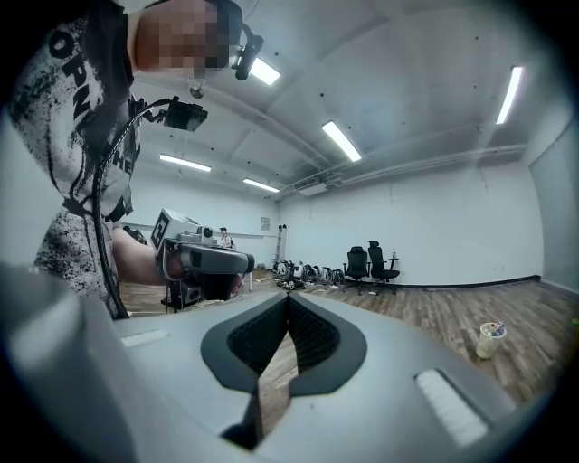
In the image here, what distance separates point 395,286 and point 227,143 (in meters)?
5.29

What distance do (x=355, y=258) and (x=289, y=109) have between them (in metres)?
3.69

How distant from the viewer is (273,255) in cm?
574.9

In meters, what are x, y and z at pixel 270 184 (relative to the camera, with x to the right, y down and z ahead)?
(-0.651, -1.485, 4.489)

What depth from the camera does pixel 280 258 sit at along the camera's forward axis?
5.63 metres

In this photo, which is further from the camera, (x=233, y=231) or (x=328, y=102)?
(x=233, y=231)

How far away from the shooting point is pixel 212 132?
240.6 cm

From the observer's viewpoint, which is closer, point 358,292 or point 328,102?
point 328,102

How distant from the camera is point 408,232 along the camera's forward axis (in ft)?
8.51

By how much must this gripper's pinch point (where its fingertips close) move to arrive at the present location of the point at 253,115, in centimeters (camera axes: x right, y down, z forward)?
(-68.6, -219.9, 201.6)

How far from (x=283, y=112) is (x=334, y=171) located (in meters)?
2.08

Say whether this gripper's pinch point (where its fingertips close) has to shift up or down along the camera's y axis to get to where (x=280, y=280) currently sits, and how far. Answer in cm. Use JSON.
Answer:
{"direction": "down", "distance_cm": 141.7}

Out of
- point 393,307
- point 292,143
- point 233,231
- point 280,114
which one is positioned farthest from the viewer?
point 233,231

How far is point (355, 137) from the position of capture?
107.25 inches

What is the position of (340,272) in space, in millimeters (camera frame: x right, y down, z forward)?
(1372, 1227, 3481)

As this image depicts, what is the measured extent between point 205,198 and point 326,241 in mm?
4196

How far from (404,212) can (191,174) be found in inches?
238.41

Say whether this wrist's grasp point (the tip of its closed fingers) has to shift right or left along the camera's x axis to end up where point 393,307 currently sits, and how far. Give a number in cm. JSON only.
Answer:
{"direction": "right", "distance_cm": 170.0}

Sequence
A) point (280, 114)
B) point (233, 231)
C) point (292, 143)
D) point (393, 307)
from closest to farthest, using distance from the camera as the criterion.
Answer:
point (393, 307), point (280, 114), point (292, 143), point (233, 231)

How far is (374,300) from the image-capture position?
213.4 centimetres

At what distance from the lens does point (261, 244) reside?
212.74 inches

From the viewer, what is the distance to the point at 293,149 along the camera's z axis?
297.1 cm

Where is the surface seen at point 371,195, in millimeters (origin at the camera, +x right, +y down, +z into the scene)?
(2211, -868, 3344)

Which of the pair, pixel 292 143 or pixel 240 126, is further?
pixel 292 143

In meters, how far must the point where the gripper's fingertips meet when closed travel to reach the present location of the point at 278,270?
4.84

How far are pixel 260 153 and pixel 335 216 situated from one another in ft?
9.32

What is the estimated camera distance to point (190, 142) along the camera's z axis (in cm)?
252.6
